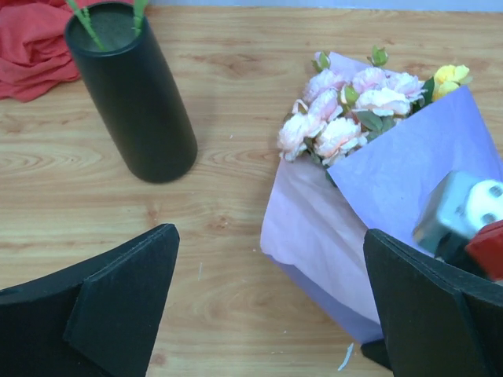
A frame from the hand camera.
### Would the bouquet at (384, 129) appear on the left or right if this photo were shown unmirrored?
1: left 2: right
2

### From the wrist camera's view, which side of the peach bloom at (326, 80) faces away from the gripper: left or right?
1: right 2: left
1

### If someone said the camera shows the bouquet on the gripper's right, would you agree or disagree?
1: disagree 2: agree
2

